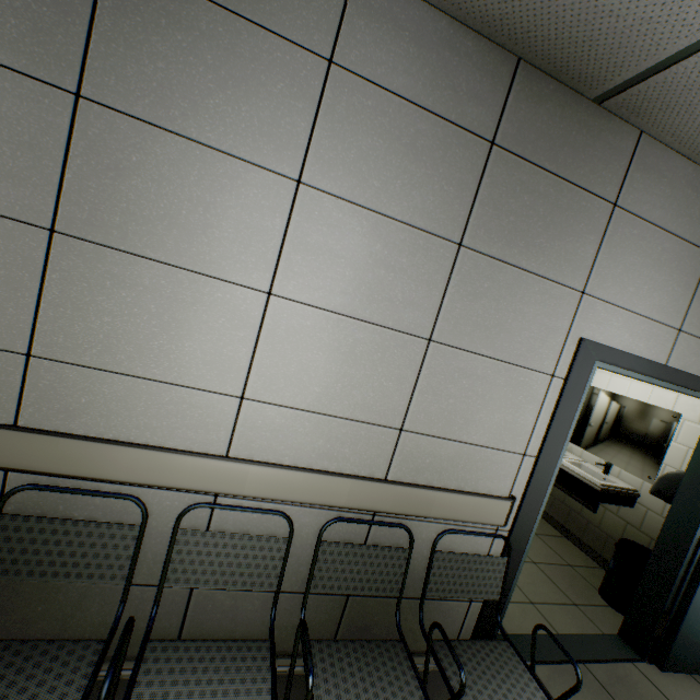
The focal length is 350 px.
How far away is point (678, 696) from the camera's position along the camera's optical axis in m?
2.49

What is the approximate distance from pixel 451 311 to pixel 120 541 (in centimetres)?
182

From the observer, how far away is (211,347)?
152 centimetres

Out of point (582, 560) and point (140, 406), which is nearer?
point (140, 406)

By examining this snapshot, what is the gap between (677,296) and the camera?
6.97ft

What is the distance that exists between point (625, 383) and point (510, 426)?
10.6 feet

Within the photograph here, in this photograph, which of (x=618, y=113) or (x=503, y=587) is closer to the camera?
(x=618, y=113)

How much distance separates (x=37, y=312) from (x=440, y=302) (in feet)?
5.56

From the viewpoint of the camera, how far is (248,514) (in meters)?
1.70

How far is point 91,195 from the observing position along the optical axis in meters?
1.31

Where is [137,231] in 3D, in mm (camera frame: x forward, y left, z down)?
(1370, 833, -465)

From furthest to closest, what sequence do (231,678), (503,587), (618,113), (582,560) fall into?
(582,560)
(503,587)
(618,113)
(231,678)

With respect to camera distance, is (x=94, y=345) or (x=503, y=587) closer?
(x=94, y=345)

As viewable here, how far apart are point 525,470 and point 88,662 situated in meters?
2.20

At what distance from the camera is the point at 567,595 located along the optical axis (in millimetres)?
3254

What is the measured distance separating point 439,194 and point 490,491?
166cm

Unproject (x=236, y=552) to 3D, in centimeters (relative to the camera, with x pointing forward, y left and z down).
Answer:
(163, 53, 94)

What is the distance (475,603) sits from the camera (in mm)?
2172

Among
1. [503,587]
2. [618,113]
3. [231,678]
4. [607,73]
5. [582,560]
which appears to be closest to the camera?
[231,678]

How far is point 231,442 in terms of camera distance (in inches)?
63.5

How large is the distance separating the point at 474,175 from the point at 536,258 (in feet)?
1.80

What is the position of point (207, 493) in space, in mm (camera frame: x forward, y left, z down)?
(1630, 665, 670)

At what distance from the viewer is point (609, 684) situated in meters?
2.43
